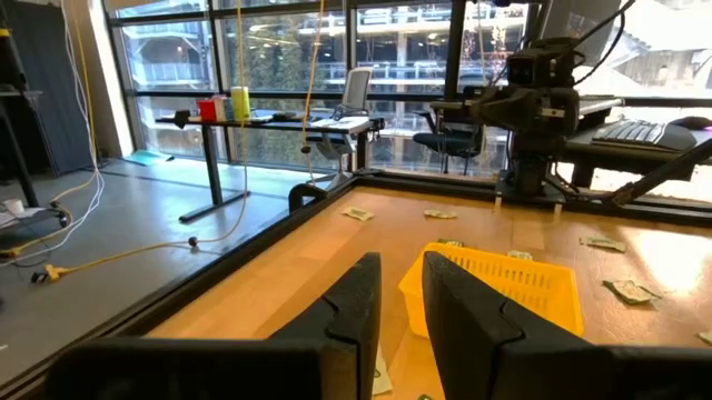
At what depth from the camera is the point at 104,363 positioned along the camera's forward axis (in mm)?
35

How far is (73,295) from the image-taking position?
1869mm

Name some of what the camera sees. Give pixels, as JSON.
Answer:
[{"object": "tray", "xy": [502, 286]}]

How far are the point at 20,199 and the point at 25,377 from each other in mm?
3531

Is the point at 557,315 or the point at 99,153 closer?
the point at 557,315

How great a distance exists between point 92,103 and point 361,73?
303.0cm

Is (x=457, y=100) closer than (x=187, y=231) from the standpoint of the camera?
Yes

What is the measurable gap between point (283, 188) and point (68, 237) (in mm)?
1663

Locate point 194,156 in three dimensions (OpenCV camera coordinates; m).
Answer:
(-1.869, -0.537, 4.055)

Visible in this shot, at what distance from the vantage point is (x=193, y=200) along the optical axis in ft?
10.42

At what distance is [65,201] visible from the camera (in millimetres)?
3103

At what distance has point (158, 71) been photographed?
3.75 meters

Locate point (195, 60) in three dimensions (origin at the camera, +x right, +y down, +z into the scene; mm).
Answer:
(-1644, -1434, 3581)

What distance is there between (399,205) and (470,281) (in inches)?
24.96

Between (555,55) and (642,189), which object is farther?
(642,189)

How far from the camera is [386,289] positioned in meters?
0.43

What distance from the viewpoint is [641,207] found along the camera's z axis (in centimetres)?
64.8

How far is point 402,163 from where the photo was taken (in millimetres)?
3306
